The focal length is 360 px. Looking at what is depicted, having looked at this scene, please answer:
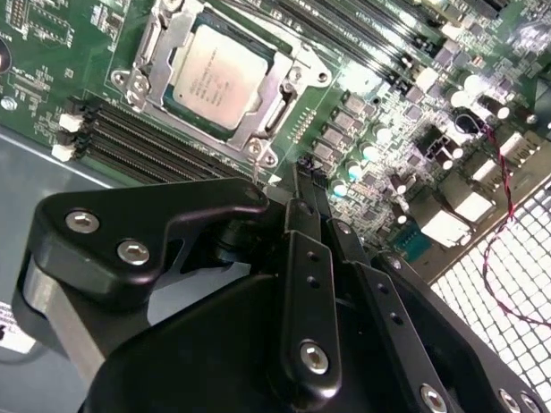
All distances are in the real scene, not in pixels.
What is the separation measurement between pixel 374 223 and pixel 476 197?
0.064 meters

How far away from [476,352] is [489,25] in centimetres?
15.8

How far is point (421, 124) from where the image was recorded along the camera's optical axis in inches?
7.76

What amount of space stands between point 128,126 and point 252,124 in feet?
0.240

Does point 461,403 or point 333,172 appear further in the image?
point 333,172

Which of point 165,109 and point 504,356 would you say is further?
point 165,109

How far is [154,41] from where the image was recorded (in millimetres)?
175

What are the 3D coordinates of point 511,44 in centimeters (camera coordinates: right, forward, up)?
(11.7, 17.3, 8.1)

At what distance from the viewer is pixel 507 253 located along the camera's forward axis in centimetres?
17.5

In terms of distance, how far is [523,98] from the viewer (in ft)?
0.611

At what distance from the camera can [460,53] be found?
0.579ft

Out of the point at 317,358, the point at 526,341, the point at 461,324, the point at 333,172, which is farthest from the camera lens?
the point at 333,172

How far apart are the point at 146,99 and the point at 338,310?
158mm

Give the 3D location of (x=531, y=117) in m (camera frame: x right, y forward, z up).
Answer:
(0.132, 0.179, 0.046)

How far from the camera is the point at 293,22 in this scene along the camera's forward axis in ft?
0.563

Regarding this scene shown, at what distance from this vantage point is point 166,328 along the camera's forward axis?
0.212 feet

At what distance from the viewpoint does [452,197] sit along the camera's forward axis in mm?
199
